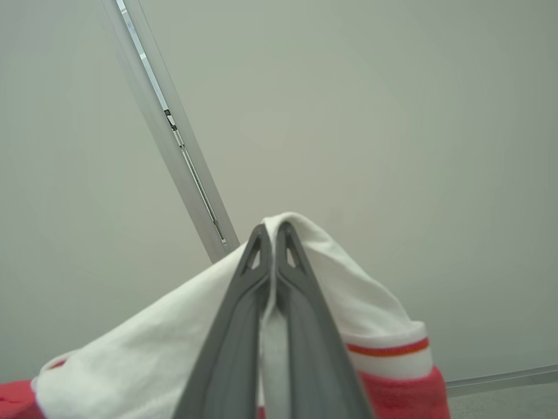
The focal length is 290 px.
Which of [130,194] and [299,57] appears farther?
[130,194]

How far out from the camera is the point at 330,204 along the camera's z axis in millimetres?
579

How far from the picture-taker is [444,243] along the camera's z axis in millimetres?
581

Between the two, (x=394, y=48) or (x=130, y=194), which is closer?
(x=394, y=48)

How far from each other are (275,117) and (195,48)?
0.625ft

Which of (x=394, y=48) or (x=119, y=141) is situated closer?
(x=394, y=48)

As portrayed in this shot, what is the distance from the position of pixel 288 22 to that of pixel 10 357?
1212 mm

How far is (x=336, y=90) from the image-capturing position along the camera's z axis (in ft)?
1.67

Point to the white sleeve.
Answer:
[153, 348]

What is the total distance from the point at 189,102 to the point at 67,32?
28.3 centimetres

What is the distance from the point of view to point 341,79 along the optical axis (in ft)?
1.65

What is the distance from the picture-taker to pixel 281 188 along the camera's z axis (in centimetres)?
57.9

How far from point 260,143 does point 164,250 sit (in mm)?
334

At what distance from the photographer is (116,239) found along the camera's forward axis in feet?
2.15

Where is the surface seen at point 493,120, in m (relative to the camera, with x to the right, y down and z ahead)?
(0.366, -0.153, 0.502)

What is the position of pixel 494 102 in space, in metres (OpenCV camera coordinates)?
(0.363, -0.181, 0.492)

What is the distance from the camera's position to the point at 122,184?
612 mm

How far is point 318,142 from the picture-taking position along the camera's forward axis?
1.780ft
